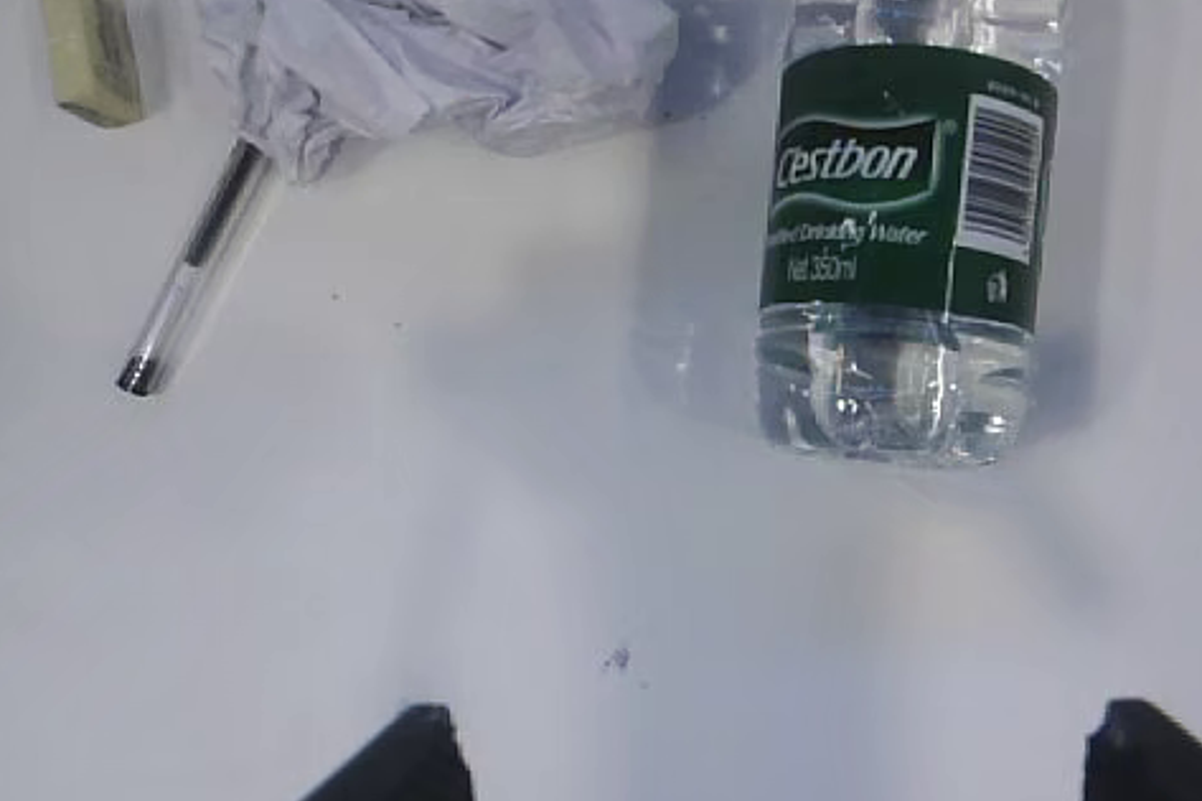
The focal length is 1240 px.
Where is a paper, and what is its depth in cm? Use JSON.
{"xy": [377, 29], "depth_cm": 27.7}
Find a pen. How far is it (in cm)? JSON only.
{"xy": [146, 372], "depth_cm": 33.2}
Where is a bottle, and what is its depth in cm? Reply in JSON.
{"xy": [923, 54], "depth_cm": 25.4}
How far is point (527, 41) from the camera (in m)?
0.28
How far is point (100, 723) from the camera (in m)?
0.34
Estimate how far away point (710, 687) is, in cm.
31.5
